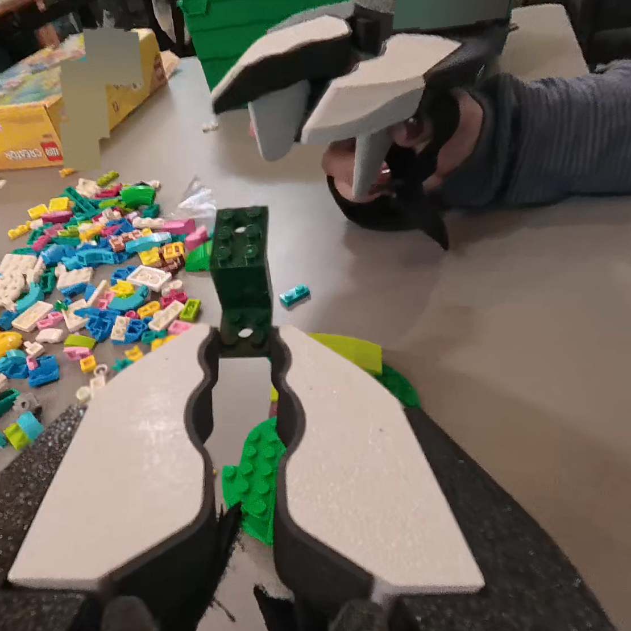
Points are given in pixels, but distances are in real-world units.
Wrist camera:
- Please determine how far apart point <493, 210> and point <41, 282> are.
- My estimate is 30.5 cm.
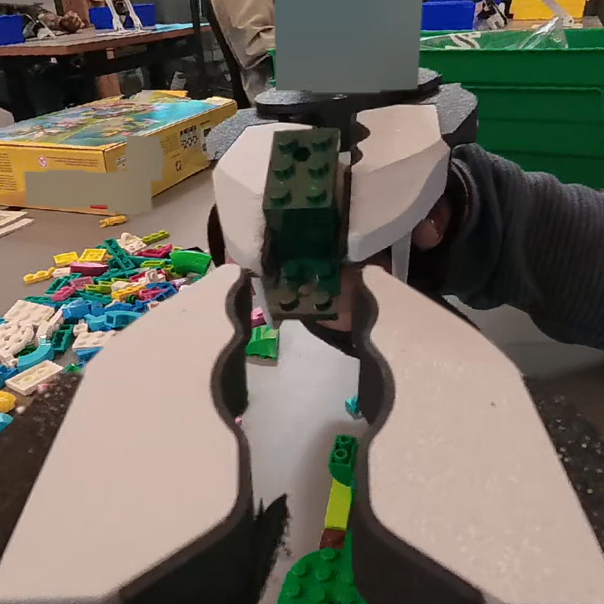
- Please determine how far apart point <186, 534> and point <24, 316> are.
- My estimate is 32.0 cm.
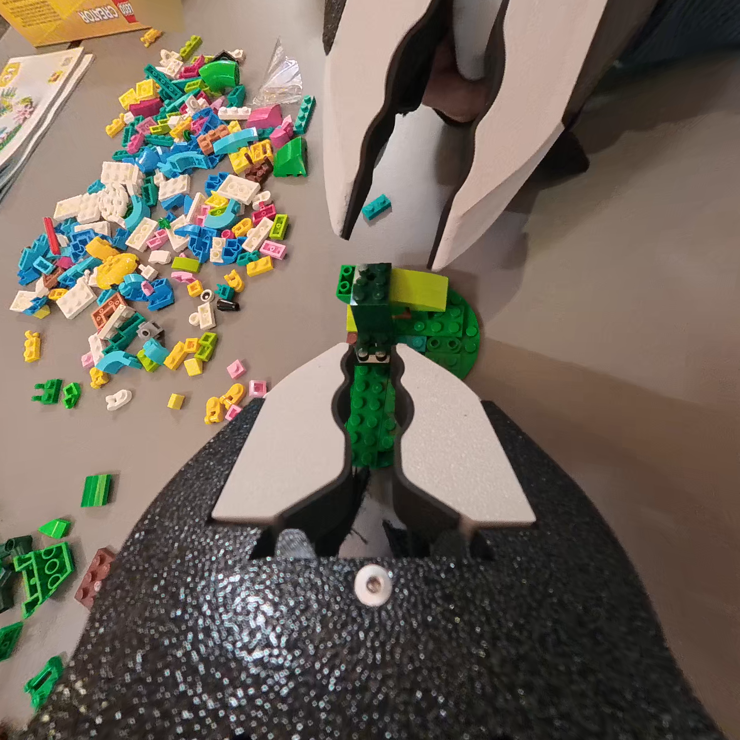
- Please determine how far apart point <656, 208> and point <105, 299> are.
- My estimate is 32.1 cm.
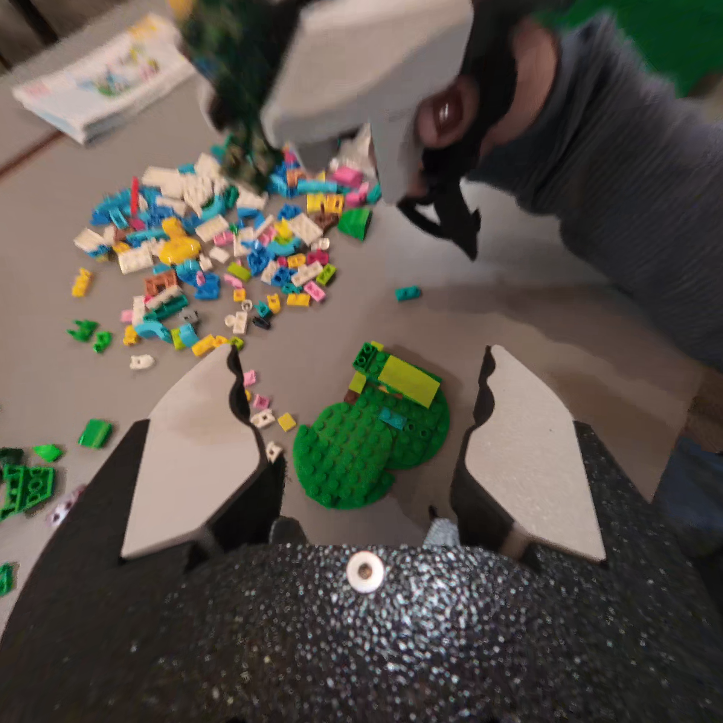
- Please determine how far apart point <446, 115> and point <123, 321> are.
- My estimate is 24.3 cm.
